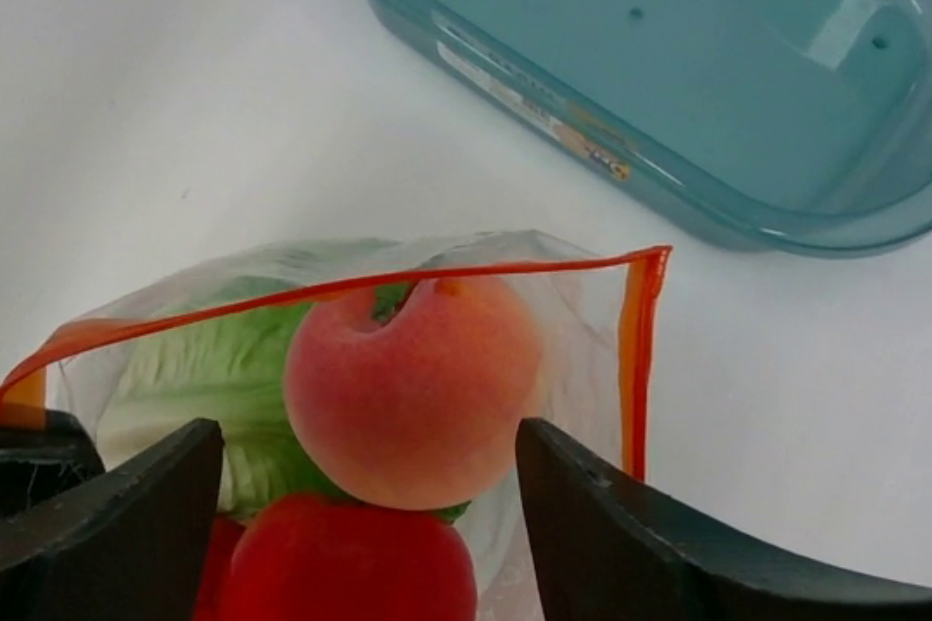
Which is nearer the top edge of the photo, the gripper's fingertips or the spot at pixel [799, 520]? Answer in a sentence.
The gripper's fingertips are closer to the top edge than the spot at pixel [799, 520].
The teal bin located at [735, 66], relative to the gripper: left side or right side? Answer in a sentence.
The side of the gripper that the teal bin located at [735, 66] is on is the right.
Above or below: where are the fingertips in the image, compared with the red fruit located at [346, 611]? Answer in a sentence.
In the image, the fingertips are above the red fruit located at [346, 611].
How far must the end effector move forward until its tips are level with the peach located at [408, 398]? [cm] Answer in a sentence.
Looking down the gripper's axis, the fingertips are behind the peach located at [408, 398] by 1.9 cm.
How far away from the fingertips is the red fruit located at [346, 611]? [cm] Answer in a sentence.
The straight-line distance between the gripper tips and the red fruit located at [346, 611] is 6.2 cm.
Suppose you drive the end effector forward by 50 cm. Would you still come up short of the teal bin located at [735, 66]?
No
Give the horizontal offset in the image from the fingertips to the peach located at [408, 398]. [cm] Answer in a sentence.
With respect to the gripper tips, the lateral displacement of the peach located at [408, 398] is 1.0 cm right.
